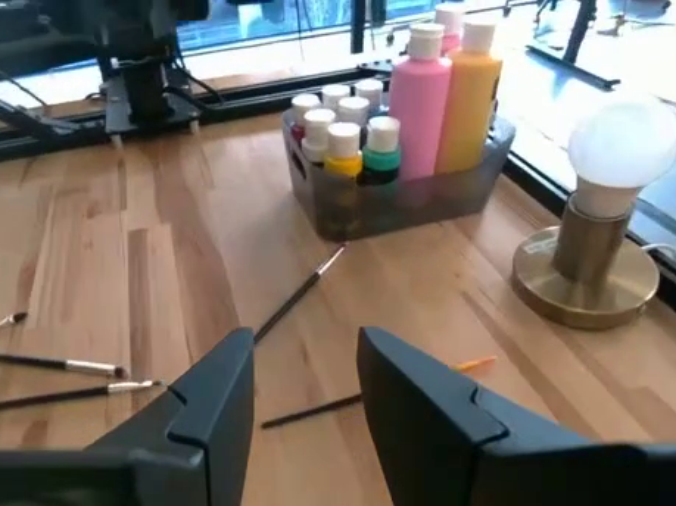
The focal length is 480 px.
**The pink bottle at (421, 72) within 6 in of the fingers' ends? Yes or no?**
No

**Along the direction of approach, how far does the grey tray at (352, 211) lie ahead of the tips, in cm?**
32.2 cm

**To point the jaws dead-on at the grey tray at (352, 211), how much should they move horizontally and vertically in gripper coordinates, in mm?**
Right 64 mm and down 53 mm

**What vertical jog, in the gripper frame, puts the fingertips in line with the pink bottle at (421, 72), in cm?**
Up 6.4 cm

